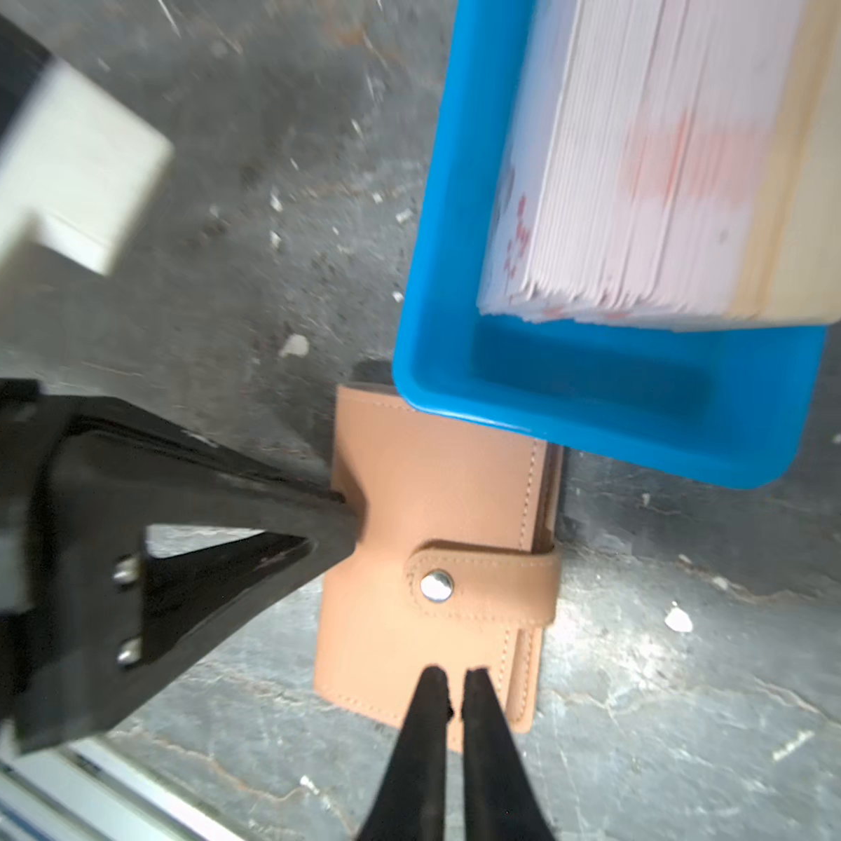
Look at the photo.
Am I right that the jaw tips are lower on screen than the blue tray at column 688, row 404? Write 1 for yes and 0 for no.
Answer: 1
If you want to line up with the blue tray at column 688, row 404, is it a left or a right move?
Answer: right
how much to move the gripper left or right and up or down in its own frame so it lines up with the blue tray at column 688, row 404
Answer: 69 mm right, then 28 mm up
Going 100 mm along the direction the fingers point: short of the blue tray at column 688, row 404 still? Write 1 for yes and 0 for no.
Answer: 0
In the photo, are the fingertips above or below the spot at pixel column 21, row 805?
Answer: above
